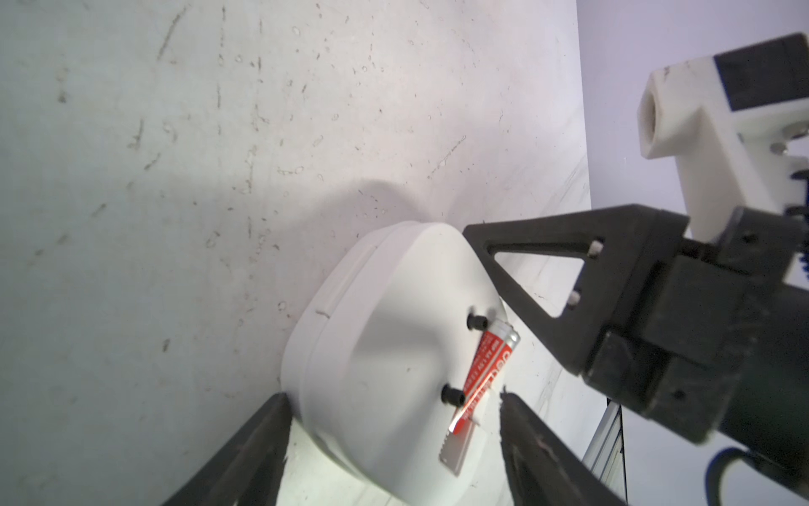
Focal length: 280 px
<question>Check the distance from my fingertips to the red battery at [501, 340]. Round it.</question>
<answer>About 6 cm</answer>
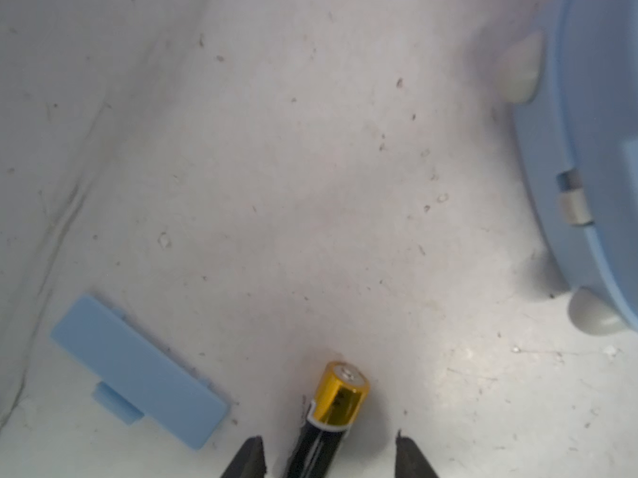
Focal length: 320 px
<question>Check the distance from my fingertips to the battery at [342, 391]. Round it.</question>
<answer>About 2 cm</answer>
